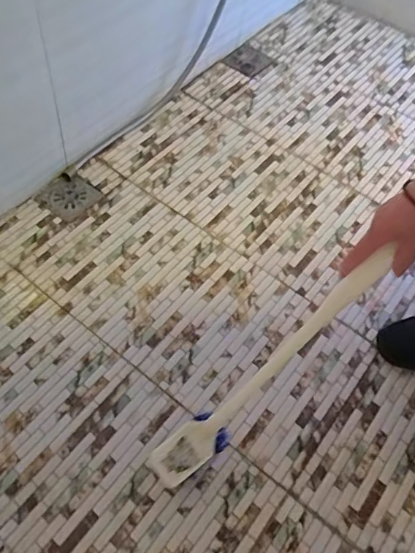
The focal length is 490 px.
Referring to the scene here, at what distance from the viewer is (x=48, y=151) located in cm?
96.3

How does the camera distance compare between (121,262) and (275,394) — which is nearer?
(275,394)

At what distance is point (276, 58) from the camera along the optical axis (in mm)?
1336

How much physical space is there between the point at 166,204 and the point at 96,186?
0.522ft

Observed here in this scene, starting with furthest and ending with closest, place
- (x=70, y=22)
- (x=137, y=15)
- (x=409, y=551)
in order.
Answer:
(x=137, y=15), (x=70, y=22), (x=409, y=551)

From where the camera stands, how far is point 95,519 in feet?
2.306

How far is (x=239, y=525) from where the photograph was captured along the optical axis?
0.715m

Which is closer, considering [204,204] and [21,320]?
[21,320]

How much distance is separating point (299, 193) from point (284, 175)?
0.057m

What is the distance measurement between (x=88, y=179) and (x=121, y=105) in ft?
0.588

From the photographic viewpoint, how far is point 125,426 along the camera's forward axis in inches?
30.45

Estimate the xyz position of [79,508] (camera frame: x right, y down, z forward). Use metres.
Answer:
(-0.185, 0.335, 0.707)

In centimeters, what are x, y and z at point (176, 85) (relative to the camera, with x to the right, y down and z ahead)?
(-7.4, -45.2, 116.4)

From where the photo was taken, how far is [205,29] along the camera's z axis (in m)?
1.115

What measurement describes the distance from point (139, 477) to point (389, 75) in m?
1.175

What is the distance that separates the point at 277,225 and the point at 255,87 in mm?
443

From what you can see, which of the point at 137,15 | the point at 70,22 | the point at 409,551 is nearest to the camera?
the point at 409,551

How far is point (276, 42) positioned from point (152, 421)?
1.090 metres

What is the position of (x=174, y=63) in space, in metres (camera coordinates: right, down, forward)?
(-0.076, -0.486, 1.120)

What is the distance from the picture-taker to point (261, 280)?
3.089ft

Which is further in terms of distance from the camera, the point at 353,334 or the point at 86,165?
the point at 86,165

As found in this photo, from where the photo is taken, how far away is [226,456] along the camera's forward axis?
76.3 cm

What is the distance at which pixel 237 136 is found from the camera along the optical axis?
3.784 ft
